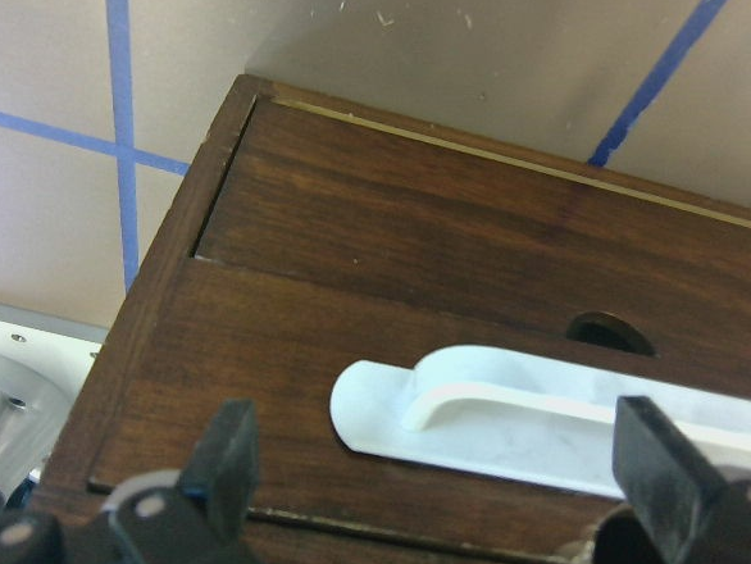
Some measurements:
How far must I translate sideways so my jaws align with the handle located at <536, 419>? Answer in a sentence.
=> The arm's lateral step to align the jaws with the handle located at <536, 419> is 0.03 metres right.
